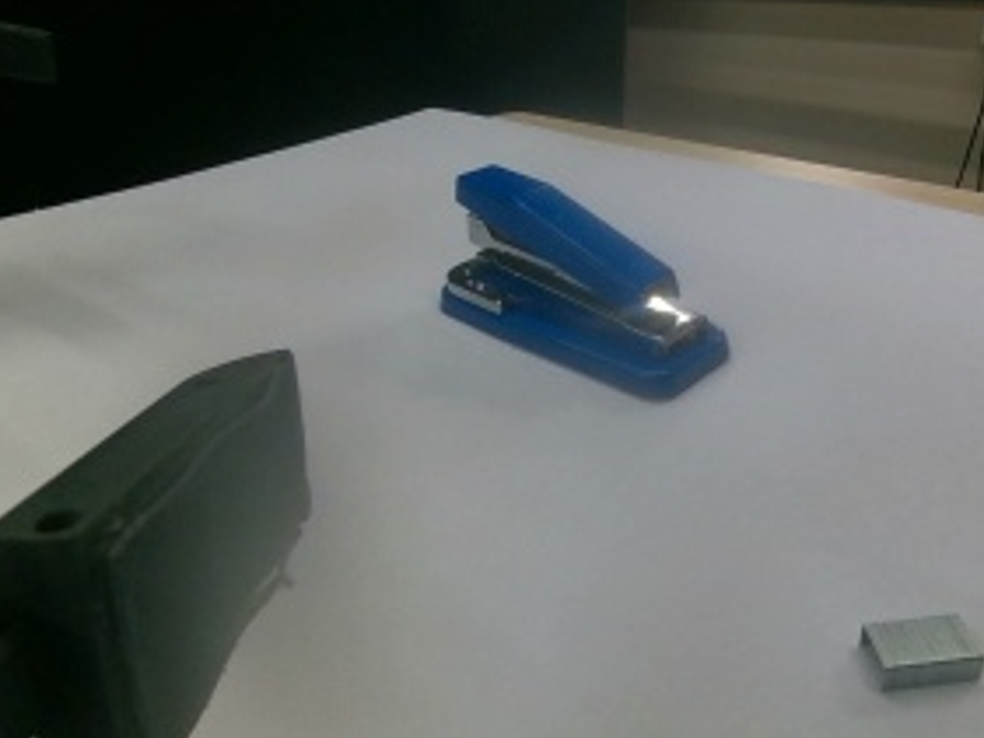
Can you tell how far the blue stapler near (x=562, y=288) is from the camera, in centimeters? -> Around 31.4 cm
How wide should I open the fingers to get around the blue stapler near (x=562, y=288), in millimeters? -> Around 57 mm
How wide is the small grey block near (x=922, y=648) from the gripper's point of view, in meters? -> Around 0.014 m
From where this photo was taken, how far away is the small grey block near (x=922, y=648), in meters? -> Around 0.176 m
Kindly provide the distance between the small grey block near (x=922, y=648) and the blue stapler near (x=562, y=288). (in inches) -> Around 7.4 in
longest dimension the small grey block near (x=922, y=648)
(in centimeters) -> Around 2.3 cm
